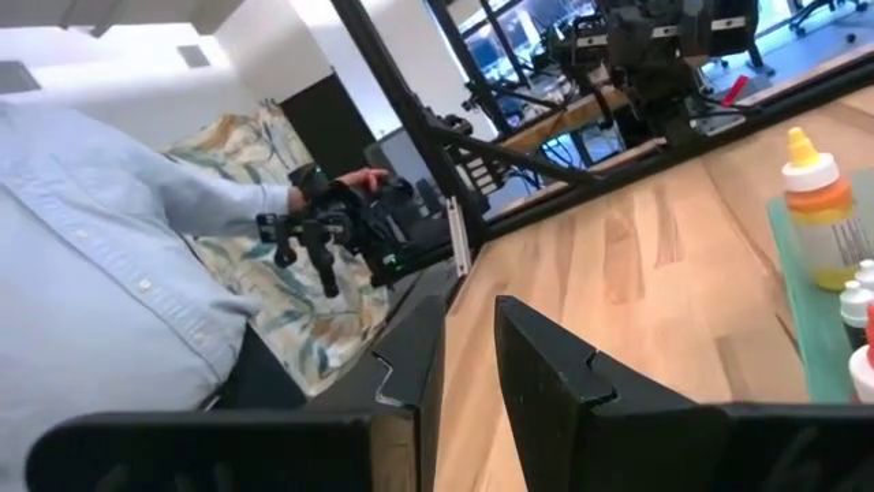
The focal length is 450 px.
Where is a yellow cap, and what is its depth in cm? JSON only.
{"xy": [802, 152], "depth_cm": 28.5}
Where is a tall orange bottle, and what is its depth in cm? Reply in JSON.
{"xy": [833, 238], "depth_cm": 29.0}
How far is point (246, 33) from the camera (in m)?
3.728
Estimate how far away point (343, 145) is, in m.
3.449
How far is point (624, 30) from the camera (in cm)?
49.6
